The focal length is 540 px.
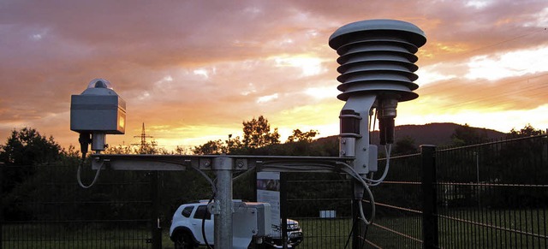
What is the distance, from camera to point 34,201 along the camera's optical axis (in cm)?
1052

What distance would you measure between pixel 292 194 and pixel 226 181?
8187 mm

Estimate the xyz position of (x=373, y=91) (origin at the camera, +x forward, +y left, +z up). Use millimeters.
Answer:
(4414, -811, 271)

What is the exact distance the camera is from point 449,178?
16.6 ft

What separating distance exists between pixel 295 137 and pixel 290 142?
72.1 feet

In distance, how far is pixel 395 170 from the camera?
707cm

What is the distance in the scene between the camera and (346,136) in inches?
169

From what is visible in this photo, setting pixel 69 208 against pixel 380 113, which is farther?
pixel 69 208

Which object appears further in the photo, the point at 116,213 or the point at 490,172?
the point at 116,213

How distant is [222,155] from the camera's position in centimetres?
400

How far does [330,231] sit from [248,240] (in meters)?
6.95

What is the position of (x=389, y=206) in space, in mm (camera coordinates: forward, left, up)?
(6926, -1468, -1048)

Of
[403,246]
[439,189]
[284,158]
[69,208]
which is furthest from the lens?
[69,208]

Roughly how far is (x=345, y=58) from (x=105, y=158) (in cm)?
207

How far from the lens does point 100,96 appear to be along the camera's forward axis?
3.94m

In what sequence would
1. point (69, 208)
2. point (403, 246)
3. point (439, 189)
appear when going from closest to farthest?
point (439, 189), point (403, 246), point (69, 208)

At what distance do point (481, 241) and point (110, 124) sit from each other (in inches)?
125

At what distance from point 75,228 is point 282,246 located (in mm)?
3944

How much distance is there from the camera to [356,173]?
167 inches

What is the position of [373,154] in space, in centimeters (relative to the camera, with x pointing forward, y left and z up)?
(450, -83, -25)

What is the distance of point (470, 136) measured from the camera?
55.9 metres

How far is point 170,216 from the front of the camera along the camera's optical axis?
14828 mm
